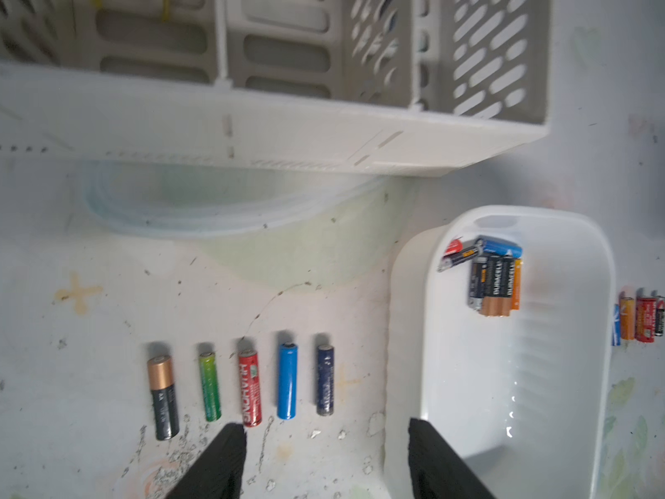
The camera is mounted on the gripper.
### Can you measure the point at column 234, row 335 to the point at column 143, row 404?
A: 69 millimeters
B: 142 millimeters
A

### Which is closer: the point at column 143, row 404, the point at column 354, row 424?
A: the point at column 143, row 404
B: the point at column 354, row 424
A

### What distance separates the point at column 450, row 143 from the camera?
A: 288 millimeters
B: 158 millimeters
B

